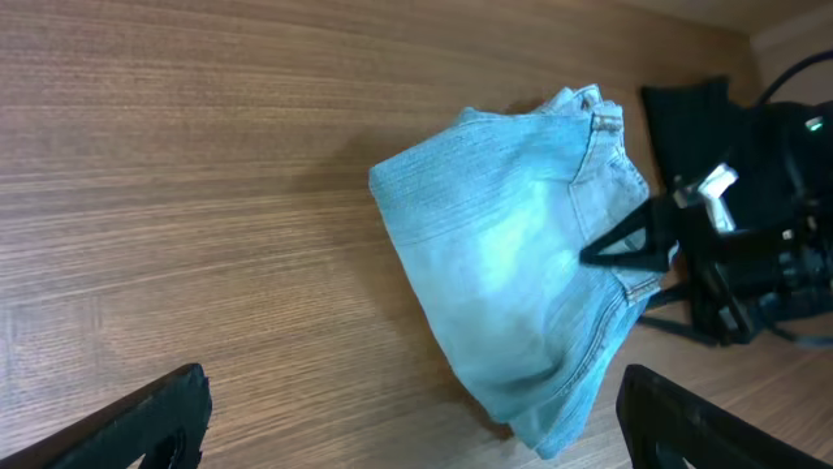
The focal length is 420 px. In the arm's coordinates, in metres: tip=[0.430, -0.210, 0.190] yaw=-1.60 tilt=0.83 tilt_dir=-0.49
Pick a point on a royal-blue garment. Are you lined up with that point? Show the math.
Royal-blue garment: pixel (475, 232)
Going straight down, the gripper lands at: (275, 360)
Gap right in the picture ≈ 0.107 m
Gap up in the picture ≈ 0.083 m
Picture right, in the arm's axes = (cos(yaw), sin(yaw)) = (cos(-1.60), sin(-1.60)) = (-0.029, -1.000)
Picture up, in the arm's axes = (-sin(yaw), cos(yaw)) = (1.000, -0.029)
Move = gap right × picture right + gap up × picture up = 0.107 × (-0.029, -1.000) + 0.083 × (1.000, -0.029) = (0.080, -0.109) m
New position = tip + move = (0.430, -0.210) + (0.080, -0.109) = (0.510, -0.319) m
Length of the move = √(0.080² + (-0.109)²) = 0.135 m
Lined up (within 0.02 m)? 0.135 ≥ 0.02, so no
